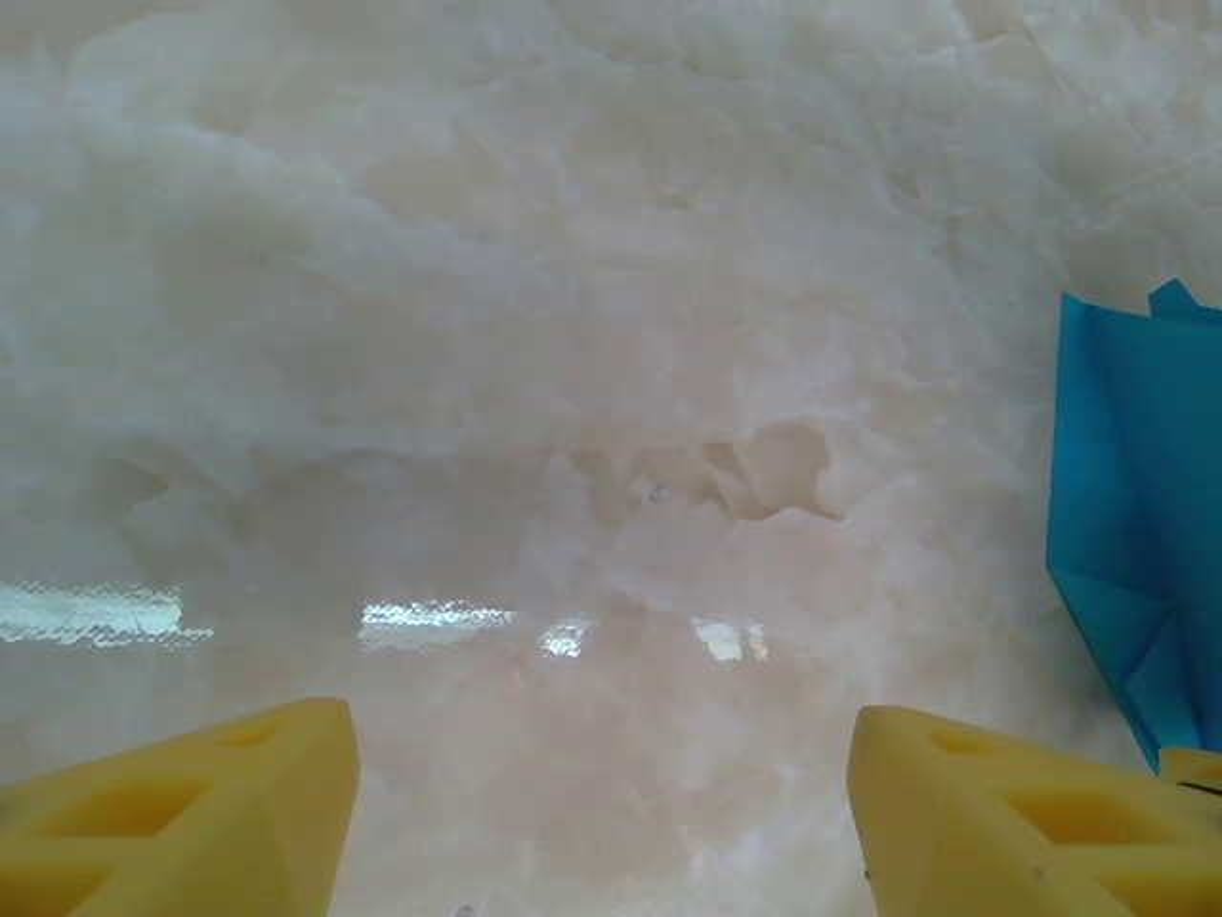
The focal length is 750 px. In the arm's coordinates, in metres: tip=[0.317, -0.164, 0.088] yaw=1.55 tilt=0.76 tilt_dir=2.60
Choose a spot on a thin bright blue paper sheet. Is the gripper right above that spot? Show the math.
Thin bright blue paper sheet: at (1135, 514)
Going straight down, the gripper lands at: (452, 681)
Offset right in the picture ≈ 0.225 m
Offset up in the picture ≈ 0.047 m
Picture right, in the arm's axes = (cos(yaw), sin(yaw)) = (cos(1.55), sin(1.55)) = (0.021, 1.000)
Picture up, in the arm's axes = (-sin(yaw), cos(yaw)) = (-1.000, 0.021)
Move = offset right × picture right + offset up × picture up = 0.225 × (0.021, 1.000) + 0.047 × (-1.000, 0.021) = (-0.042, 0.226) m
Target = tip + move = (0.317, -0.164) + (-0.042, 0.226) = (0.275, 0.062) m
Length of the move = √((-0.042)² + 0.226²) = 0.230 m
Lined up (within 0.02 m)? 0.230 ≥ 0.02, so no
